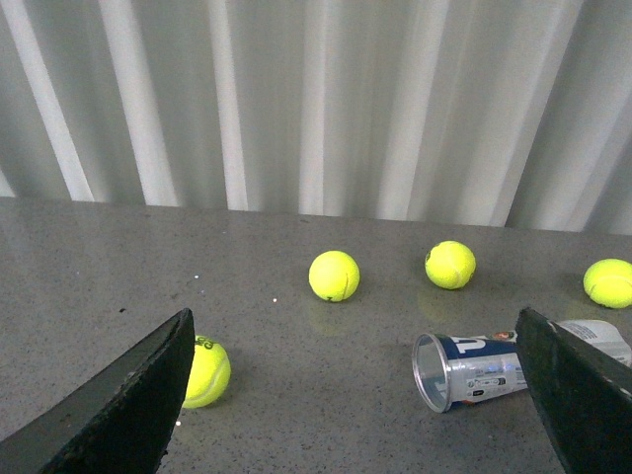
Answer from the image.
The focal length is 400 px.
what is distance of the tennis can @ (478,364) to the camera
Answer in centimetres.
36.7 cm or so.
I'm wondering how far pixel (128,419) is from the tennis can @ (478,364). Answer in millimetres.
approx 359 mm
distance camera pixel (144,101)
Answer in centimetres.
Around 63.9 cm.
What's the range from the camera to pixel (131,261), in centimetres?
Depth: 58.9 cm.
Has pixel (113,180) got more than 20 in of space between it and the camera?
yes
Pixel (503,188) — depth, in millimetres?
Somewhere near 694 mm.
